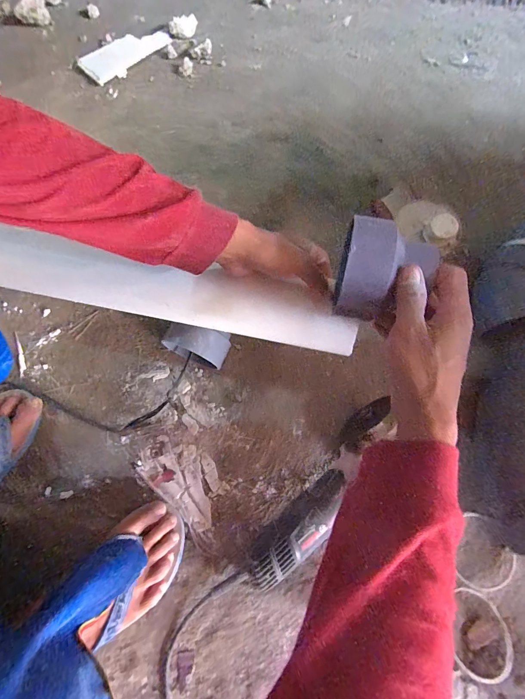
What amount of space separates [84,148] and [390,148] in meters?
0.658

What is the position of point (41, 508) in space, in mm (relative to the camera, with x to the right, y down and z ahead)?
(-319, 230, 462)

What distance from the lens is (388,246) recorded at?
0.856ft

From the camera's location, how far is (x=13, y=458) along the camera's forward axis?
476mm

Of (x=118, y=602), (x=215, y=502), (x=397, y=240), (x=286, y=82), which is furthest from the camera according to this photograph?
(x=286, y=82)

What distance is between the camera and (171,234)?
0.275 metres

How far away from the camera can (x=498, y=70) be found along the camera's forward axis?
30.13 inches

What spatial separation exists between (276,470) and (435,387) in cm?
31.7

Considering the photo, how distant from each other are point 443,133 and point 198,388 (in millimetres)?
750

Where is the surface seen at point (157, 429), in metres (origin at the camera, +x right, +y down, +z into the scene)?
(-0.166, 0.126, 0.506)

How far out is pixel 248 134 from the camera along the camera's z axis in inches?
28.07

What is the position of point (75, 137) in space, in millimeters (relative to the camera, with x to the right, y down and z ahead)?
(-135, -154, 232)

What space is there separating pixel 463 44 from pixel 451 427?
1067mm

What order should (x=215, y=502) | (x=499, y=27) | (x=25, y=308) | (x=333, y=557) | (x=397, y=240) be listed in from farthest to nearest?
1. (x=499, y=27)
2. (x=25, y=308)
3. (x=215, y=502)
4. (x=397, y=240)
5. (x=333, y=557)

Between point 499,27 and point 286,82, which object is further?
point 499,27

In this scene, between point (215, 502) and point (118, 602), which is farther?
point (215, 502)

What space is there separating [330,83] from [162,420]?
0.851 m

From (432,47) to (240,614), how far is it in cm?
125.3

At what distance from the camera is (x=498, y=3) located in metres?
0.850

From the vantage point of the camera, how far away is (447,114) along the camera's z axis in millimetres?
714

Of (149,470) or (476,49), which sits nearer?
(149,470)

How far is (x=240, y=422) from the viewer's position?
1.661 feet

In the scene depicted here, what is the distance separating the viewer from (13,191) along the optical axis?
0.719ft
